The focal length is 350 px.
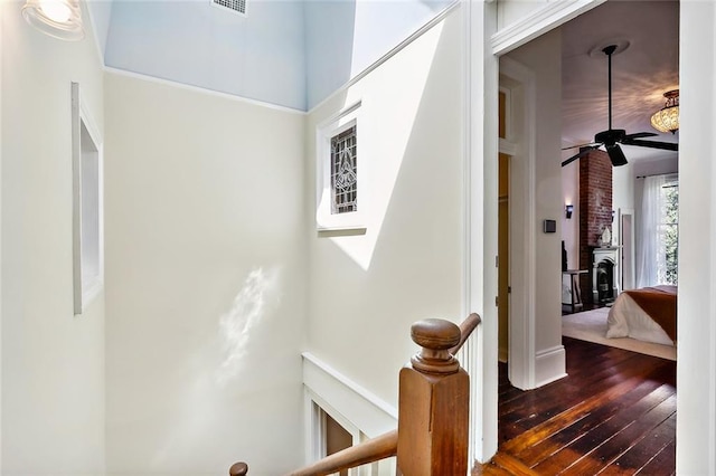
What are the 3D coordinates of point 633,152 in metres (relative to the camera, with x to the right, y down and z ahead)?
(5.49, -1.70, 6.95)

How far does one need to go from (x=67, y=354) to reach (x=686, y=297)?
8.02ft

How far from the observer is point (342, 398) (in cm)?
312

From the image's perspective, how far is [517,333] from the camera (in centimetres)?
275

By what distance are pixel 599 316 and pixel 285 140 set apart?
16.8 ft

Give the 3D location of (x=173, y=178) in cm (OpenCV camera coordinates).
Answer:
(-163, -53, 308)

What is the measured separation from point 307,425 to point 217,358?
126 centimetres

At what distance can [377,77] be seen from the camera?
104 inches

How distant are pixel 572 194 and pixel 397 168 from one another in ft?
18.3

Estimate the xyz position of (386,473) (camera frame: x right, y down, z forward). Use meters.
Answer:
(0.21, 1.72, 2.56)

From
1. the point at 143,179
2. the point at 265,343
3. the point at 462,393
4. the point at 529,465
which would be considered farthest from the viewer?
the point at 265,343

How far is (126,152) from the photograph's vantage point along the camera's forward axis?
288cm

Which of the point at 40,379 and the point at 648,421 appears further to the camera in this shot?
the point at 648,421

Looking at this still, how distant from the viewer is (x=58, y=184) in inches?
57.2

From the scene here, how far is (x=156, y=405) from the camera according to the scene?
3.05 metres

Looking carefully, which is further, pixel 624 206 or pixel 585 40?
pixel 624 206

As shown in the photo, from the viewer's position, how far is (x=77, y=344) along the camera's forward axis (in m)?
1.82

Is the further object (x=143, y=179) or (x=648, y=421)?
(x=143, y=179)

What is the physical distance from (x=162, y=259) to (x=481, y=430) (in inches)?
110

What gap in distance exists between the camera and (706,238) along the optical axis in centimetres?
105

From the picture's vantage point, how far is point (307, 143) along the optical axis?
377 centimetres

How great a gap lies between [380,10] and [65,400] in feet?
9.89

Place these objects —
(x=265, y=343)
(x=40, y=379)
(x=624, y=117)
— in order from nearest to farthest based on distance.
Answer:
(x=40, y=379)
(x=265, y=343)
(x=624, y=117)
